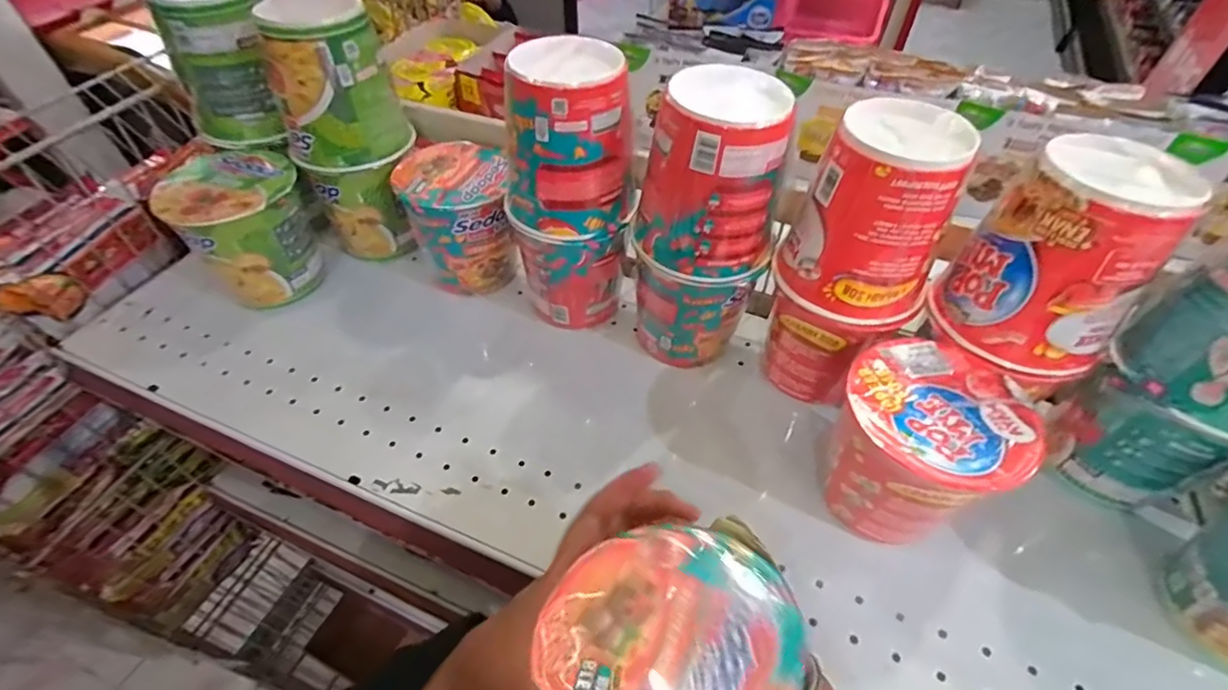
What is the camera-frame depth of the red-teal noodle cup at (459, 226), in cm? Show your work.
Edges: (457, 140), (457, 293)
Actual span across the view ≈ 14.3 cm
Span in the image = 293 − 140 = 153 px
Focal length ≈ 550 px
Depth = focal length × actual span / span in the image = 550 × 14.3 / 153 = 51.4 cm
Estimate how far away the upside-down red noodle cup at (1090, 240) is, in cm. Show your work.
Edges: (1145, 143), (988, 361)
Actual span across the view ≈ 15.7 cm
Span in the image = √((1145 − 988)² + (361 − 143)²) = 269 px
Depth = focal length × actual span / span in the image = 550 × 15.7 / 269 = 32.1 cm
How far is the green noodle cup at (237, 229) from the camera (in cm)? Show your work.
Edges: (155, 216), (312, 216)
Actual span across the view ≈ 14.1 cm
Span in the image = 312 − 155 = 157 px
Depth = focal length × actual span / span in the image = 550 × 14.1 / 157 = 49.4 cm
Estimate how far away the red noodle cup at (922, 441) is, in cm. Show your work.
Edges: (825, 455), (1046, 453)
Actual span across the view ≈ 14.5 cm
Span in the image = √((1046 − 825)² + (455 − 453)²) = 221 px
Depth = focal length × actual span / span in the image = 550 × 14.5 / 221 = 36.1 cm
